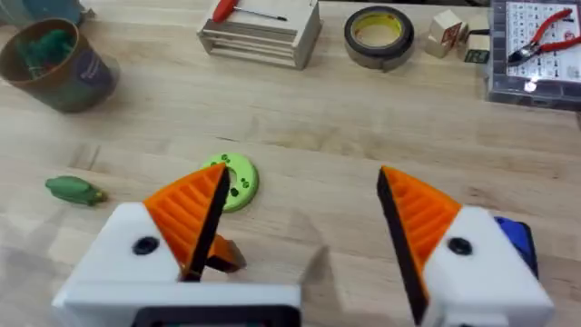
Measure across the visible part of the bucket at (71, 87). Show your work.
Physical size: about 11.7 cm
Edges: (27, 92), (88, 44)
Size in pixels = sqrt((88 - 27)^2 + (92 - 44)^2) = 78 px
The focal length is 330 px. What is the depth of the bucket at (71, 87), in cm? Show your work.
Depth = focal length * physical size / size in pixels = 330 * 11.7 / 78 = 49.5 cm
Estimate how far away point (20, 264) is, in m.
0.48
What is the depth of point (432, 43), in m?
0.52
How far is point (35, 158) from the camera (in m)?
0.56
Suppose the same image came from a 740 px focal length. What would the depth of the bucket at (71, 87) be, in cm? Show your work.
Depth = focal length * physical size / size in pixels = 740 * 11.7 / 78 = 111.0 cm
